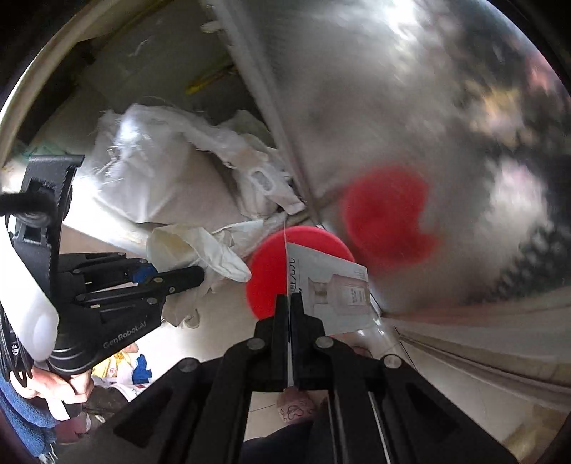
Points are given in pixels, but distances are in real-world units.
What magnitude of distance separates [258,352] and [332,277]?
9.4 cm

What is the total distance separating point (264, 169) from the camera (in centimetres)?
45.2

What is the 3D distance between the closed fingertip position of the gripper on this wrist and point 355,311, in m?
0.07

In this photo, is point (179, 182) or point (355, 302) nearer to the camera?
point (355, 302)

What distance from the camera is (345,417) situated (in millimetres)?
41

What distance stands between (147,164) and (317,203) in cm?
33.9

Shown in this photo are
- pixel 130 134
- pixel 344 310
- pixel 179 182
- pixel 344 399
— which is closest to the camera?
pixel 344 399

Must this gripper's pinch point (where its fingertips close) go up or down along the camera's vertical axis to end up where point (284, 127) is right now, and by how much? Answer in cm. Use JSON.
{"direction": "up", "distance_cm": 19.8}

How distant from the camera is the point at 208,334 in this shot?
667mm

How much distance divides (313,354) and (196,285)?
11.8 cm

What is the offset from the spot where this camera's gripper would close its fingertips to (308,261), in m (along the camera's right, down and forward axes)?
(0.013, -0.024, 0.013)

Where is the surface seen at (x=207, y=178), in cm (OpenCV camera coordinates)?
(-17.6, -14.2, 44.3)

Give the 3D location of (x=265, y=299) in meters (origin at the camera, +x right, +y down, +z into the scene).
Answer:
(-0.047, 0.120, 0.447)

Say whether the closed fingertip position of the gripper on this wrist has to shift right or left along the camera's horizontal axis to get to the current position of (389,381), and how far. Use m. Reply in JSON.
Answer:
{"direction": "right", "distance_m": 0.032}

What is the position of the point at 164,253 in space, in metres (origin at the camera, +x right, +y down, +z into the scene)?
(-0.095, 0.008, 0.148)

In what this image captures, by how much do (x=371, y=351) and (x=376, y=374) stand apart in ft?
1.87

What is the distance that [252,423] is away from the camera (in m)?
0.54

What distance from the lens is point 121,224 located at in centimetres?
33.6

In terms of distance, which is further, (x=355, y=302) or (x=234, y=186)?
(x=234, y=186)

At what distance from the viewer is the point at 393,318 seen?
1.238 ft

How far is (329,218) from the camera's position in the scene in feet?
1.46

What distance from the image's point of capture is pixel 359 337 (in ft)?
1.76

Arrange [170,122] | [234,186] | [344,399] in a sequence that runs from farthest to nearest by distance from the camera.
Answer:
[234,186]
[170,122]
[344,399]

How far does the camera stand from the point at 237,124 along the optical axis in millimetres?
369

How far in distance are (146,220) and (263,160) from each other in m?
0.27

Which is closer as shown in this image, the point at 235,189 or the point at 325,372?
the point at 325,372

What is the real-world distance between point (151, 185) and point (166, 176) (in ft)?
0.11
